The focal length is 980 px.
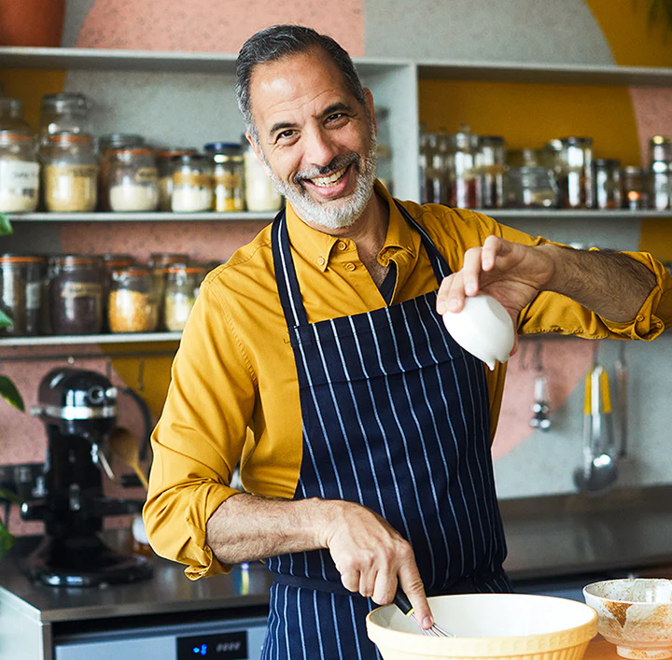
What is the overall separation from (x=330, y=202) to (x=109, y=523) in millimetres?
1659

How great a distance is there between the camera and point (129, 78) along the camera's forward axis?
9.28ft

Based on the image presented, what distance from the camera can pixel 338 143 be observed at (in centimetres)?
151

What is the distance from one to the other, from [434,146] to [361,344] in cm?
146

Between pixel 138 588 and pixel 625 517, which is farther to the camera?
pixel 625 517

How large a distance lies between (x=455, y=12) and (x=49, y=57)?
1273mm

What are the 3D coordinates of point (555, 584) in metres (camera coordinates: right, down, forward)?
(0.55, 0.64, 2.44)

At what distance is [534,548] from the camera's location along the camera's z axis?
8.57ft

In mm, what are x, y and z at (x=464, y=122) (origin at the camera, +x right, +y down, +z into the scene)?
(405, -654, 3086)

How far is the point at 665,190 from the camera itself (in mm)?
3072

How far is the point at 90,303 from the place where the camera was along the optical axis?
2545mm

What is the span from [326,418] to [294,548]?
27 centimetres

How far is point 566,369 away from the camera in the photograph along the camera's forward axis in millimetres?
3209

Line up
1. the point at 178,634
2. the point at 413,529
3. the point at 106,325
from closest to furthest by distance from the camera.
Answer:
the point at 413,529, the point at 178,634, the point at 106,325

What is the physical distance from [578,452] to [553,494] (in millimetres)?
166

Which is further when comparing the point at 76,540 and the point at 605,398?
the point at 605,398

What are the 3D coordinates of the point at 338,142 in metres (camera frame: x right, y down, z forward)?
(0.00, -0.29, 1.51)

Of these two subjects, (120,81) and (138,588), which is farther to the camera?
(120,81)

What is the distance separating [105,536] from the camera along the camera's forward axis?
277 centimetres

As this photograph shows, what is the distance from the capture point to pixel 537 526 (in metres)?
2.91

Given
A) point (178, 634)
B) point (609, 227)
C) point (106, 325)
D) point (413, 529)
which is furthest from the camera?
point (609, 227)

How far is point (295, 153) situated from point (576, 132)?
1947 mm

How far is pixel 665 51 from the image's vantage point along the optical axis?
3.31m
